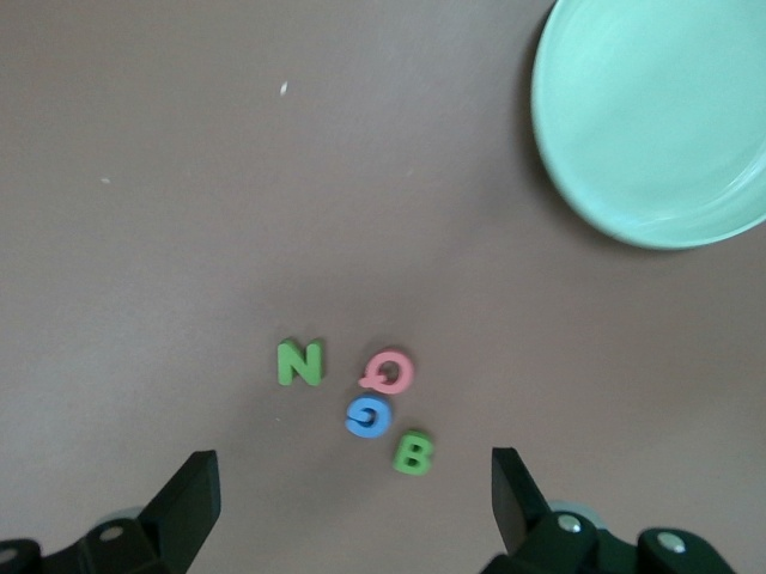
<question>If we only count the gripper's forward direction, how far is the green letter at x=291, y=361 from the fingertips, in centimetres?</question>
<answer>16.6 cm</answer>
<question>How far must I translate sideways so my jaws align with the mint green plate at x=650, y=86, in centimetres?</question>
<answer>Right by 18.4 cm</answer>
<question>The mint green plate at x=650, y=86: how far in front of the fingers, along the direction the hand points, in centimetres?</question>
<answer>15.2 cm</answer>
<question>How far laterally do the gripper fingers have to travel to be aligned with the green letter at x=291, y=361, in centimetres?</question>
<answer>Left by 5.5 cm</answer>
